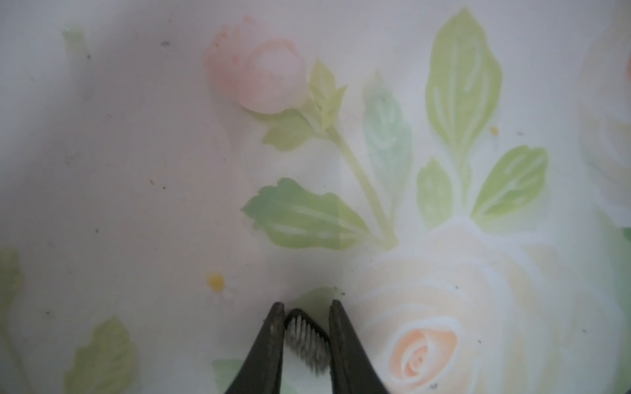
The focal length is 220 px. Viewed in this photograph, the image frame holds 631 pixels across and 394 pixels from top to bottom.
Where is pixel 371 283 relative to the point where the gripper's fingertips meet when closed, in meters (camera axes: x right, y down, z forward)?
(0.027, -0.013, 0.002)

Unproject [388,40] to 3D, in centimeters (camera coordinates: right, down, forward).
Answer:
(3.3, -5.9, 9.3)

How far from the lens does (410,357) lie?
0.320 feet

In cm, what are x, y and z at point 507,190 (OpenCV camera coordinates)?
(8.5, 0.0, 9.4)

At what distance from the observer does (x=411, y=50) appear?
3.65 inches

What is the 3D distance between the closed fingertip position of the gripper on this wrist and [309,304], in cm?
0.4

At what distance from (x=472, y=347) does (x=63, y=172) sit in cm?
19.4

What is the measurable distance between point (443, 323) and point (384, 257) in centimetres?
3.8

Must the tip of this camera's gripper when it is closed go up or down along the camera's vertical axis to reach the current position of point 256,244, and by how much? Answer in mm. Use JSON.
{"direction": "up", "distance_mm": 29}

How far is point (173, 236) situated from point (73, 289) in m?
0.05

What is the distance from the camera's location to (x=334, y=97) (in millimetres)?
94

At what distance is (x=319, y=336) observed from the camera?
0.315ft

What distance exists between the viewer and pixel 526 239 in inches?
3.75

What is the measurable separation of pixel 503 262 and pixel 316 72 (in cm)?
11.1

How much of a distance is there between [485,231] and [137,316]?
0.16 meters

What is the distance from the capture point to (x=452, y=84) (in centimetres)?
9.3

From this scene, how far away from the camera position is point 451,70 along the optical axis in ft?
0.30

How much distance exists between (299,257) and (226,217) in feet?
0.12

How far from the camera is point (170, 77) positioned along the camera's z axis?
0.10 metres

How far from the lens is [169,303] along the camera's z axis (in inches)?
3.89

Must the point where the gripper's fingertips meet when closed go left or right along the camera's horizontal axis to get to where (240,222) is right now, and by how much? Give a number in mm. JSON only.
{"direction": "left", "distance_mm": 30}

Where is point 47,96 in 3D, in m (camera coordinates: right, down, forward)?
(-0.114, -0.039, 0.096)
